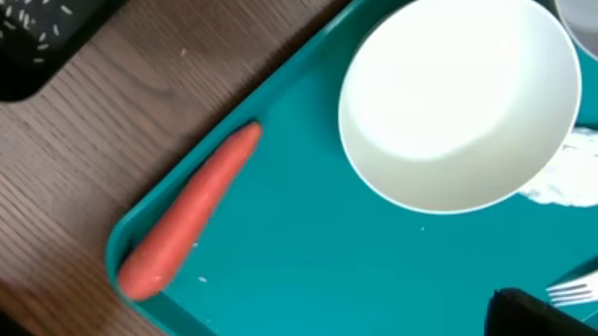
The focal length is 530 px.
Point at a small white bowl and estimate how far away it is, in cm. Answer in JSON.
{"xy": [459, 98], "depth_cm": 30.1}
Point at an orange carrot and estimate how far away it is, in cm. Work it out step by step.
Position in the image: (153, 265)
Edges: (127, 296), (261, 129)
Apparent size = √((261 − 127)² + (296 − 129)²) = 214 px
True size ≈ 13.2 cm
Depth = focal length × true size / apparent size = 530 × 13.2 / 214 = 32.7 cm
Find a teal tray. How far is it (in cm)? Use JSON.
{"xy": [329, 312], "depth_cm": 36.3}
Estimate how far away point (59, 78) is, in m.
0.31
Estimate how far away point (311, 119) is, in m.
0.31
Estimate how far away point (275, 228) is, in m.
0.34
